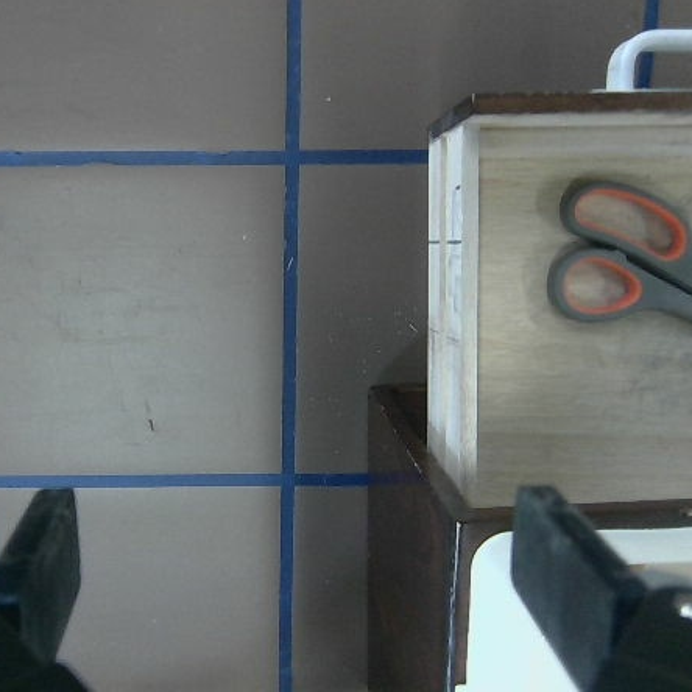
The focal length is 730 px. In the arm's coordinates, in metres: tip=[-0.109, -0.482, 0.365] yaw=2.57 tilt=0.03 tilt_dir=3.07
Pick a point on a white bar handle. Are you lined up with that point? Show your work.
White bar handle: at (672, 41)
Spot straight below the gripper: (258, 273)
Error right in the picture ≈ 0.202 m
Error up in the picture ≈ 0.128 m
Picture right, in the arm's axes = (cos(yaw), sin(yaw)) = (cos(2.57), sin(2.57)) = (-0.841, 0.541)
Picture up, in the arm's axes = (-sin(yaw), cos(yaw)) = (-0.541, -0.841)
Move = error right × picture right + error up × picture up = 0.202 × (-0.841, 0.541) + 0.128 × (-0.541, -0.841) = (-0.239, 0.002) m
Target = tip + move = (-0.109, -0.482) + (-0.239, 0.002) = (-0.348, -0.480) m
Distance to move = √((-0.239)² + 0.002²) = 0.239 m
Lined up (within 0.02 m)? 0.239 ≥ 0.02, so no
